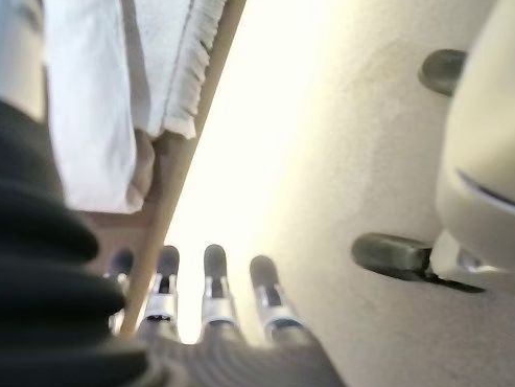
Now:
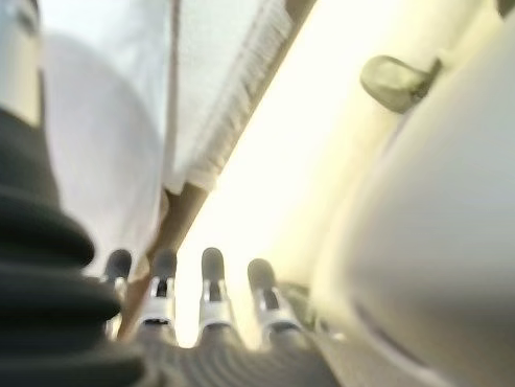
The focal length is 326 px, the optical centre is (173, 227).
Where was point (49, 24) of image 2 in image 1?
hidden
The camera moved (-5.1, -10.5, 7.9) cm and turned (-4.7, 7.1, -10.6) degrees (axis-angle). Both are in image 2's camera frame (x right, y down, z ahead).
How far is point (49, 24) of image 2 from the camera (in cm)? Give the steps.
Match in image 1: hidden, so can't triangulate
Estimated depth ≈ 23.4 cm
